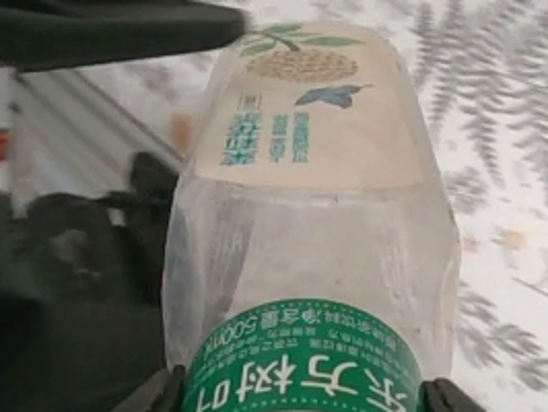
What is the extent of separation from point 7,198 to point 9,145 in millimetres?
584

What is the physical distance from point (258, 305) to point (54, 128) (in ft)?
2.053

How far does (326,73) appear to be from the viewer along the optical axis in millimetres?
198

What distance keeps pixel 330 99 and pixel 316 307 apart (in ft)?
0.231

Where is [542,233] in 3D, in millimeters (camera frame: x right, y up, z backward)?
(124, -13, -370)

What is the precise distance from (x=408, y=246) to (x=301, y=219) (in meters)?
0.021

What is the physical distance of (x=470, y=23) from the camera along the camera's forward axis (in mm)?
387

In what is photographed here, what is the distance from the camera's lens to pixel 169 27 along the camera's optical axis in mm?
186

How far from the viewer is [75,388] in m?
0.214

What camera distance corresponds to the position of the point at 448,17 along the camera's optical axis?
0.397 metres

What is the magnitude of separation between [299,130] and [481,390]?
276 mm

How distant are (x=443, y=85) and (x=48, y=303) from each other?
23.3cm

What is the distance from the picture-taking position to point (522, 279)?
38.1 cm

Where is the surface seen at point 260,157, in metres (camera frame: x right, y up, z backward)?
(-0.003, 0.010, -0.168)

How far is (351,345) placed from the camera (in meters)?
0.122

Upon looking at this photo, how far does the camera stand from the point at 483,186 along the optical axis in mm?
392

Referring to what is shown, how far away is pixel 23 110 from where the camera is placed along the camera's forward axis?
764 millimetres

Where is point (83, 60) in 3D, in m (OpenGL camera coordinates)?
(-0.041, 0.031, -0.182)
